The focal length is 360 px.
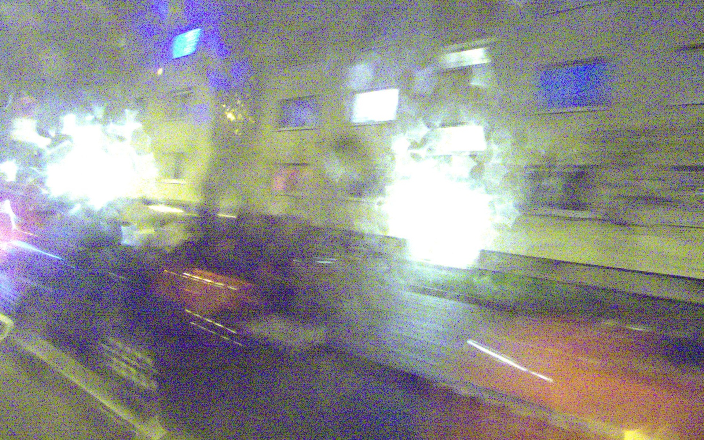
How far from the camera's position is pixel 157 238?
281 centimetres

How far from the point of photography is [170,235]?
2717 mm

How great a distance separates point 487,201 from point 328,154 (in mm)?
6553

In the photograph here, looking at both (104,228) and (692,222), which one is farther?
(692,222)

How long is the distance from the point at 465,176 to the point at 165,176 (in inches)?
550

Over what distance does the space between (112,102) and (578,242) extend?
24472 mm

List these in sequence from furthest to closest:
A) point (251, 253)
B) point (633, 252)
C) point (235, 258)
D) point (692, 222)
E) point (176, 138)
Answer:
point (176, 138) → point (633, 252) → point (692, 222) → point (251, 253) → point (235, 258)

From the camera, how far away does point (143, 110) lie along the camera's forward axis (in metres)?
19.3

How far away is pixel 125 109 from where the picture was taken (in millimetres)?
19476

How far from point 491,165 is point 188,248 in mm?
10199

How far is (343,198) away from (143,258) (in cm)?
1153

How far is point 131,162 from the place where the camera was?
63.5ft

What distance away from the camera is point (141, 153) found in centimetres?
1828

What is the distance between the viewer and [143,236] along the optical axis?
136 inches

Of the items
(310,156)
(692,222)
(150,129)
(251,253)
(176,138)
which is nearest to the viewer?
(251,253)

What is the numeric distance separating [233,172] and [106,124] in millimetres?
11066

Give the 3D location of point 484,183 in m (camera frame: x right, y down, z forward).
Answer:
(4.02, -1.38, 11.10)

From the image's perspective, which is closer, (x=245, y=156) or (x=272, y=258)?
(x=272, y=258)

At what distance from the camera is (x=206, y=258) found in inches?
98.5

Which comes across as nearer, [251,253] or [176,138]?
[251,253]

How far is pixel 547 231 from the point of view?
33.2 feet

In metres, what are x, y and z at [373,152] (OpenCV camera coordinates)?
(0.75, -2.76, 13.39)

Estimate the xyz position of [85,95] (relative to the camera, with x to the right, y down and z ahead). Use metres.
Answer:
(-16.75, -8.05, 22.60)
